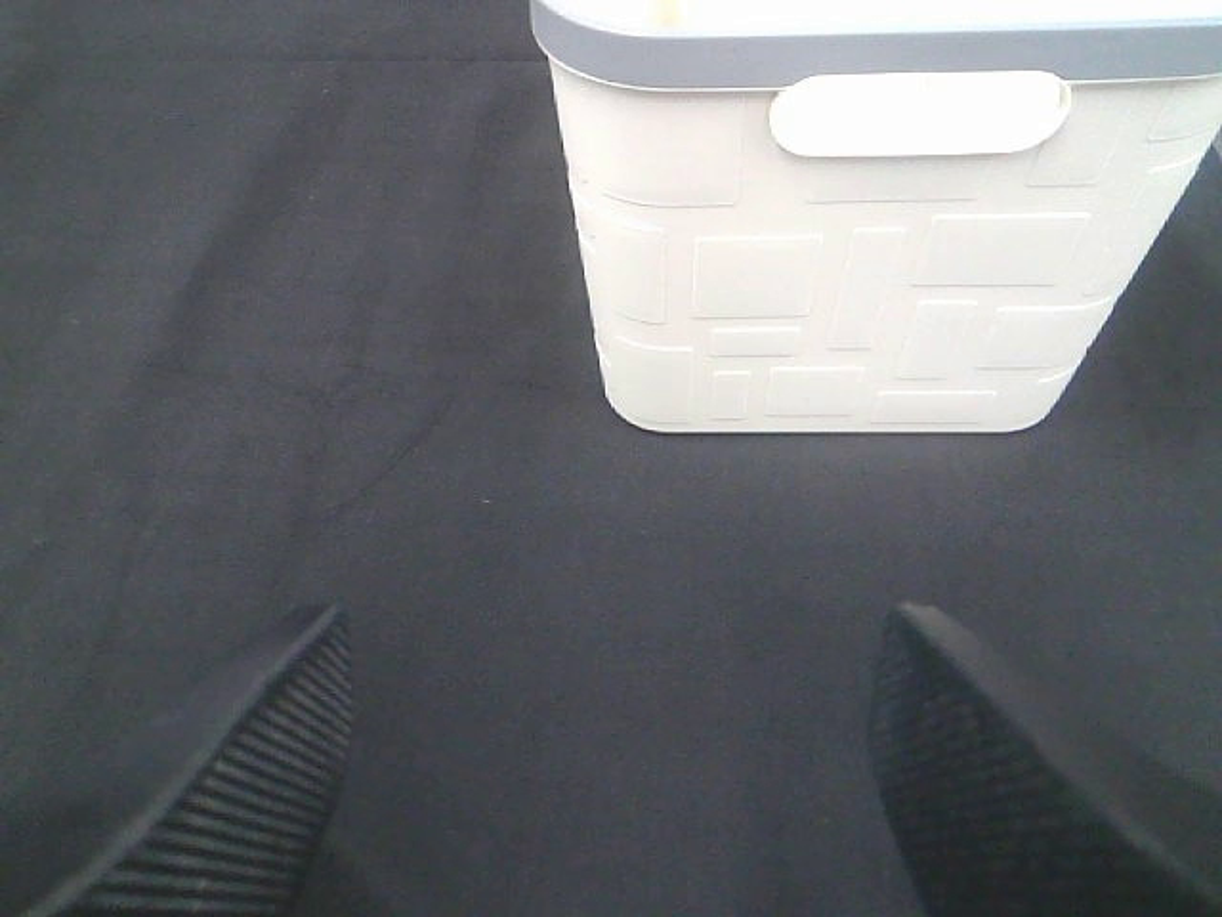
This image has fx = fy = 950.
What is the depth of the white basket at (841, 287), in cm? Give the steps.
True span ≈ 22.3 cm
Edges: (575, 216), (1169, 216)
Span in pixels = 1169 − 575 = 594 px
Depth = focal length × true span ÷ span in pixels = 950 × 22.3 ÷ 594 = 35.7 cm
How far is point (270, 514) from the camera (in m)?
0.460
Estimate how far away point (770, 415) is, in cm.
46.5
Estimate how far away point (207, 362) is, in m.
0.529
